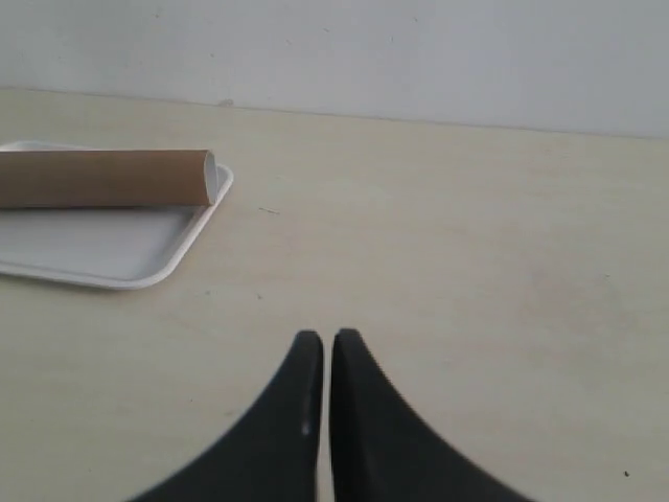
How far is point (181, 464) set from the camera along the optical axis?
272 mm

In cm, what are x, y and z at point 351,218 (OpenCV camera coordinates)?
(1.7, -1.0, 46.7)

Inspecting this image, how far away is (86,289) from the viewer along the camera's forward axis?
382 mm

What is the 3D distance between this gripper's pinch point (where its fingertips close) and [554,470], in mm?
213

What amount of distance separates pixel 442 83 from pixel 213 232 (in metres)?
0.344

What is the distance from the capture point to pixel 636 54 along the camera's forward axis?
56.9 centimetres

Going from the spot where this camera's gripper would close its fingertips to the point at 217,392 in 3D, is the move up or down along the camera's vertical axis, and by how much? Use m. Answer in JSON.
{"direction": "down", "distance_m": 0.065}

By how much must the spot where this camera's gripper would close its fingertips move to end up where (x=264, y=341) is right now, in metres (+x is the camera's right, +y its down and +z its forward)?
(-0.045, 0.043, 0.222)

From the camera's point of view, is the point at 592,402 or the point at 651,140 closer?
the point at 592,402

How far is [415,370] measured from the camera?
324 mm

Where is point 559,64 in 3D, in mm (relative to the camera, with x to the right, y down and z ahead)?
(256, -186, 588)

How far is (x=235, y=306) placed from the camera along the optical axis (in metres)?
0.369

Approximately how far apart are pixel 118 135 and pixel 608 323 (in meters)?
0.532

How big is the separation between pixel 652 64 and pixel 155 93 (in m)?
0.602

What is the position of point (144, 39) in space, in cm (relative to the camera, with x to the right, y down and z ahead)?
(-23.6, -23.8, 65.2)

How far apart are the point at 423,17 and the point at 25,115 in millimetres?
495

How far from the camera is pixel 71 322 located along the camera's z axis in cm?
35.4

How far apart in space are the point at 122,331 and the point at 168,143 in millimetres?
293

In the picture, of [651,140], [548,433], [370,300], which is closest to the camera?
[548,433]

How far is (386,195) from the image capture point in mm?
501

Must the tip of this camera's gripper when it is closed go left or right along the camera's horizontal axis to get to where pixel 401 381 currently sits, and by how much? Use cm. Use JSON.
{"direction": "right", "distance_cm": 4.3}

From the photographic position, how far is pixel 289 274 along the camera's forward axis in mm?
399

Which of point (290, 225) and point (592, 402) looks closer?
point (592, 402)

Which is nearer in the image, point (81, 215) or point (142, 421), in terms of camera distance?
point (142, 421)

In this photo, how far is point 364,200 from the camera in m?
0.493

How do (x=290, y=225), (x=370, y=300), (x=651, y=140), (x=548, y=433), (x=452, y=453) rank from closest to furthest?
(x=452, y=453) → (x=548, y=433) → (x=370, y=300) → (x=290, y=225) → (x=651, y=140)

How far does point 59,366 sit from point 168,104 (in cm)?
44.2
